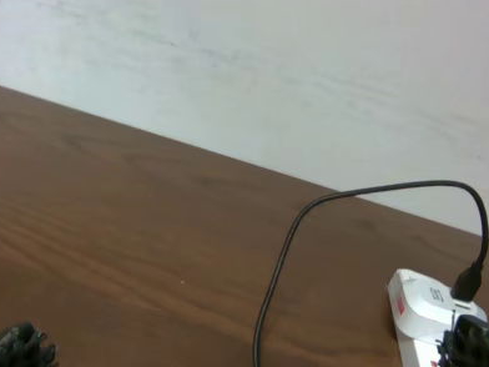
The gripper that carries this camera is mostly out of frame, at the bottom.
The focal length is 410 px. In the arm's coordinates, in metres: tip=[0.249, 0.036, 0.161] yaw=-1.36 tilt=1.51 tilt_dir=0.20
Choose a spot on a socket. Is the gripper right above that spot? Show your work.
Socket: pixel (426, 343)
Where the gripper would land: below the picture
Offset right in the picture ≈ 0.186 m
Offset up in the picture ≈ 0.175 m
Picture right, in the arm's axes = (cos(yaw), sin(yaw)) = (cos(-1.36), sin(-1.36)) = (0.209, -0.978)
Picture up, in the arm's axes = (-sin(yaw), cos(yaw)) = (0.978, 0.209)
Move = offset right * picture right + offset up * picture up = 0.186 * (0.209, -0.978) + 0.175 * (0.978, 0.209) = (0.210, -0.145) m
Goal = tip + move = (0.249, 0.036) + (0.210, -0.145) = (0.459, -0.109) m
Length of the move = sqrt(0.210^2 + (-0.145)^2) = 0.255 m
Lined up (within 0.02 m)? 0.255 >= 0.02, so no
